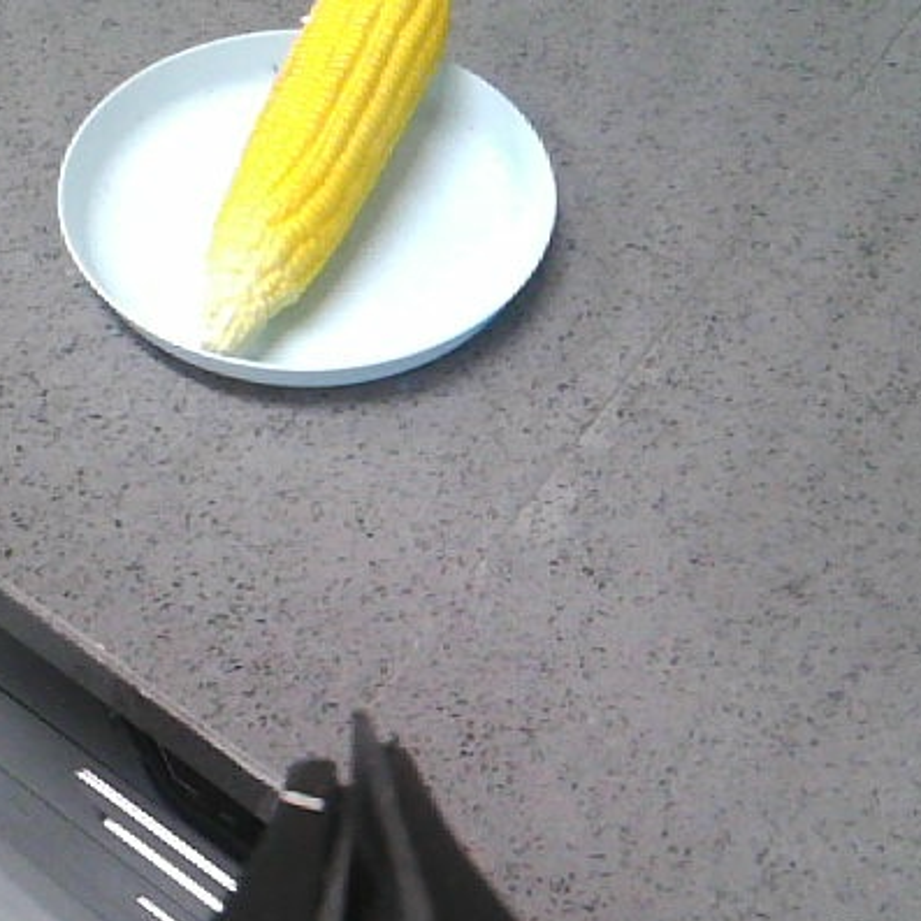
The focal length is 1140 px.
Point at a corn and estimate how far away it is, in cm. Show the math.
Location: (367, 56)
Endpoints: (251, 136), (367, 194)
Size in the image = √((367 - 251)² + (194 - 136)²) = 130 px
True size ≈ 4.5 cm
Distance from the camera = focal length × true size / size in the image = 1140 × 4.5 / 130 = 39.5 cm
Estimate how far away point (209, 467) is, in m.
0.380
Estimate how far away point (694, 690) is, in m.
0.341
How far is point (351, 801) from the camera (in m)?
0.102
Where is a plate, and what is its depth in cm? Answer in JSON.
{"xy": [448, 237], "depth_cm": 44.0}
